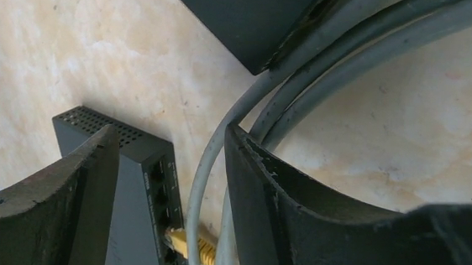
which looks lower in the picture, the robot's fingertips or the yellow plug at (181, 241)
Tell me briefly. The yellow plug at (181, 241) is lower in the picture.
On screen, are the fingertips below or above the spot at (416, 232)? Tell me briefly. The fingertips appear above the spot at (416, 232) in the image.
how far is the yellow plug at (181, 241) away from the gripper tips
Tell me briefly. The yellow plug at (181, 241) is 9.6 cm away.
